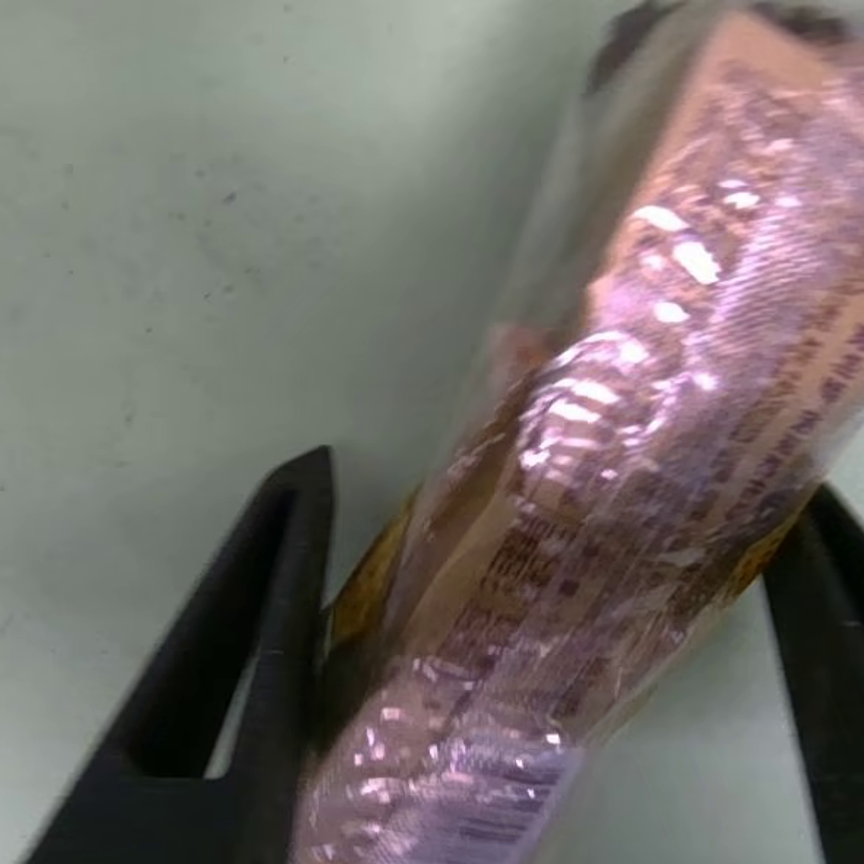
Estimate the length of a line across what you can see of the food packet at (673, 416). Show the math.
Physical size ≈ 3.9 cm
Edge pixels: (503, 292), (800, 508)
Apparent size = √((800 - 503)² + (508 - 292)²) = 367 px
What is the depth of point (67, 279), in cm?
12.4
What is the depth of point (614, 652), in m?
0.10
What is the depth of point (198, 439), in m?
0.13
